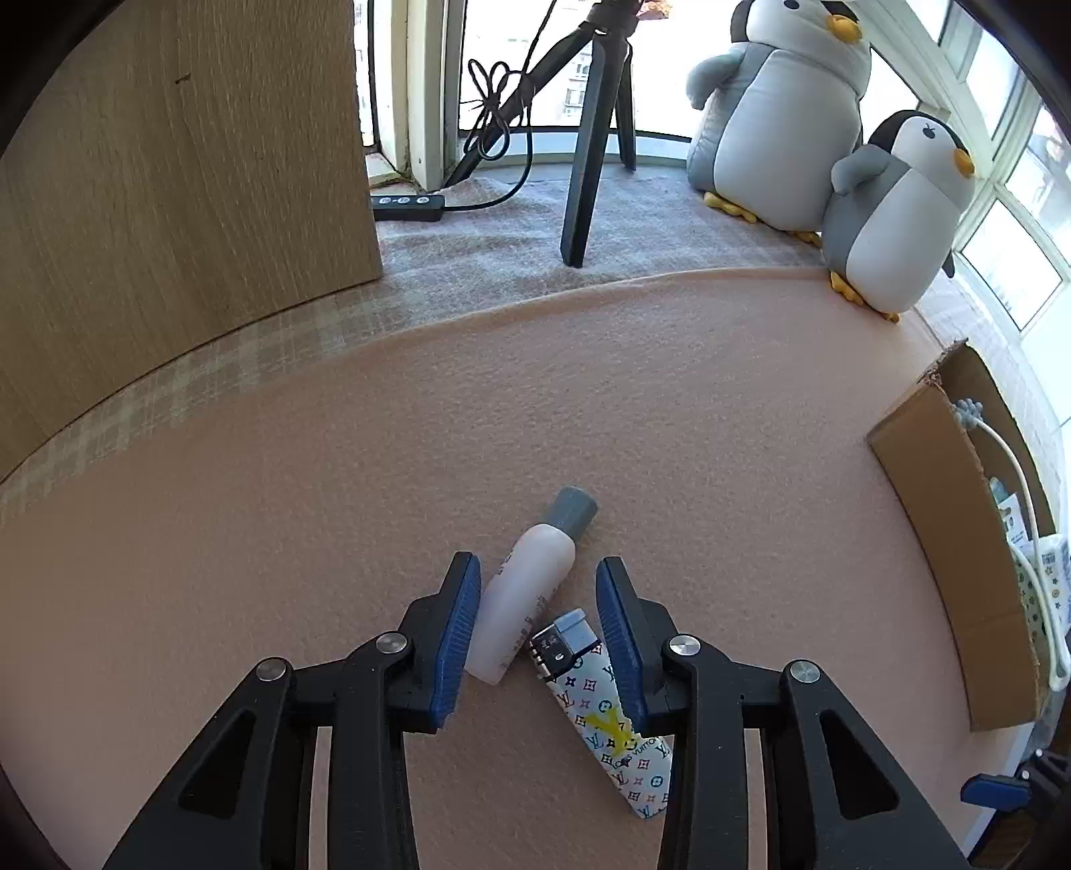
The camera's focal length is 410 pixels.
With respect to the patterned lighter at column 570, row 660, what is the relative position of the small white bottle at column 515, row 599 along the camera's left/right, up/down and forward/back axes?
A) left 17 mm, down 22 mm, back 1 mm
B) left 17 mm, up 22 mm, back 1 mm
B
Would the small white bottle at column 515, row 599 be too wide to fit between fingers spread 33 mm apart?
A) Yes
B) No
B
